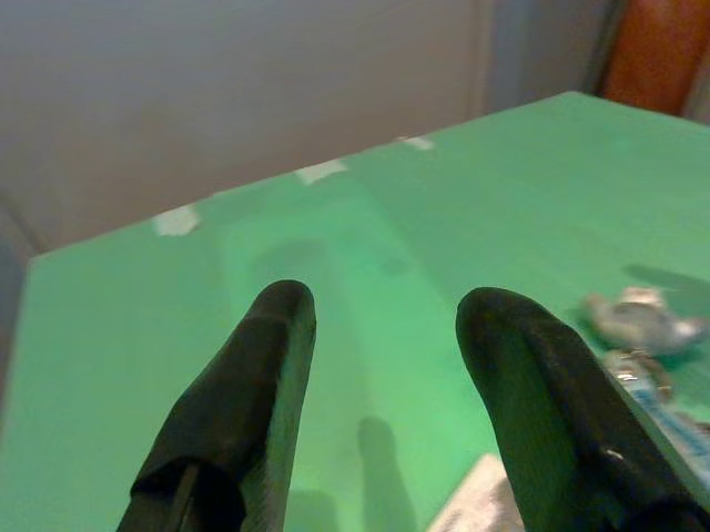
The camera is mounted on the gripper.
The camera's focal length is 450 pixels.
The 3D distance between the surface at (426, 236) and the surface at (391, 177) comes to 0.092 m.
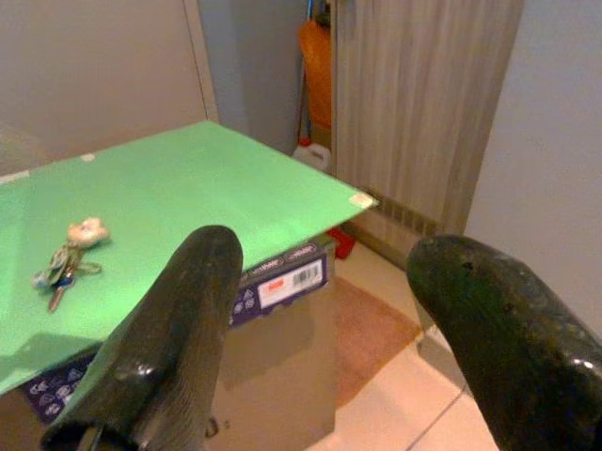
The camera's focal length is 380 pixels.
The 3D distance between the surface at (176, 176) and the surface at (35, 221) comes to 0.178 m.
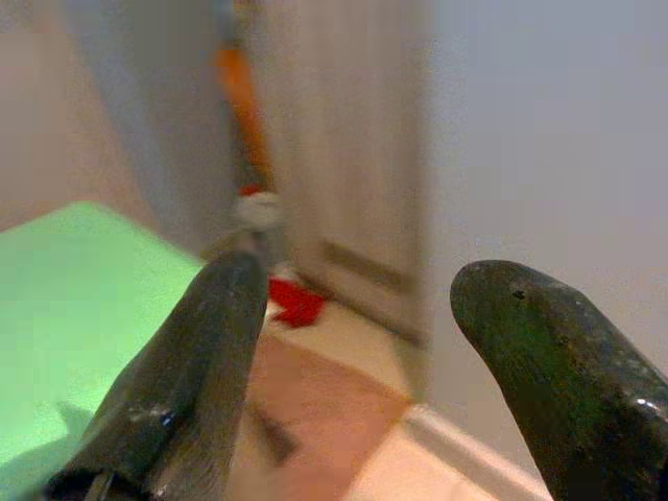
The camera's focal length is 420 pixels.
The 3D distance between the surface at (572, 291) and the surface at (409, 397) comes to 0.857 m.
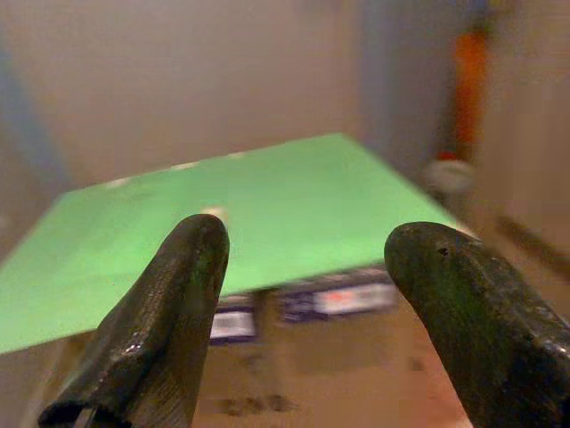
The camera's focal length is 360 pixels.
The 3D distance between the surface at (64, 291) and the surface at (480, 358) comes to 0.405 m.
